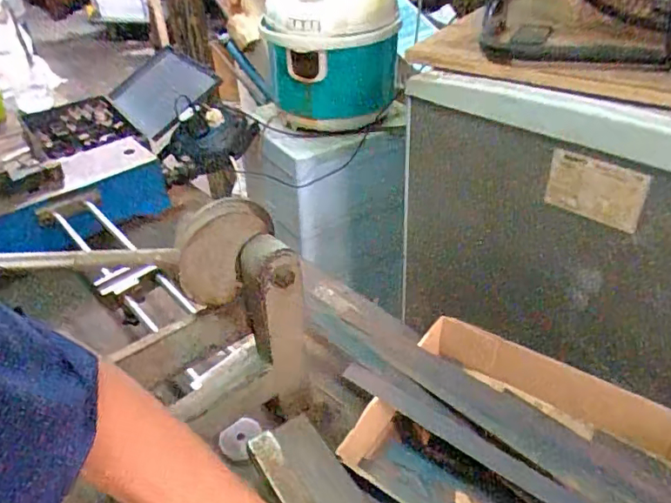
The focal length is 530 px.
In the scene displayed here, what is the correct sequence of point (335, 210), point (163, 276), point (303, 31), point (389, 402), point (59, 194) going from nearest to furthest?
point (389, 402), point (163, 276), point (59, 194), point (303, 31), point (335, 210)

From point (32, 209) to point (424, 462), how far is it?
0.696m

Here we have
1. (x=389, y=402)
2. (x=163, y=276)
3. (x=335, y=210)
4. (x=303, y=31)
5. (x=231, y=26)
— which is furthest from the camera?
(x=231, y=26)

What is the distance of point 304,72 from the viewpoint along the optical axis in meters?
1.079

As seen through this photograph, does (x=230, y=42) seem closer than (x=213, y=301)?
No

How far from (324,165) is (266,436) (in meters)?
0.648

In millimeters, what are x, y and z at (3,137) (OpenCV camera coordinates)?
(-828, -285, 1312)

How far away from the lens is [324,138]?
3.470ft

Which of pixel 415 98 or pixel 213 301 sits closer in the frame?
pixel 213 301

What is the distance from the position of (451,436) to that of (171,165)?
801 mm

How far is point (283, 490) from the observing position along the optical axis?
466 millimetres

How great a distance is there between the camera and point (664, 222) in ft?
1.877

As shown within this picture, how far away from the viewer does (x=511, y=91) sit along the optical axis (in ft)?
2.077

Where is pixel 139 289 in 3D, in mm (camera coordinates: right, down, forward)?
(-259, 50, 702)

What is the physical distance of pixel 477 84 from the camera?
659 millimetres

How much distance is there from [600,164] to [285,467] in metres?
0.455

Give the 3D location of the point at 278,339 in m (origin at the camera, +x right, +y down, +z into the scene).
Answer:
(-0.062, 0.097, 0.584)

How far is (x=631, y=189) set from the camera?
1.889ft

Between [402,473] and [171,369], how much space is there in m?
0.274

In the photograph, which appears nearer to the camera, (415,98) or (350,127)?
(415,98)

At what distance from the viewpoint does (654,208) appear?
1.864 feet

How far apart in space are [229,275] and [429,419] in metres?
0.262

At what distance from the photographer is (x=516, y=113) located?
2.073ft
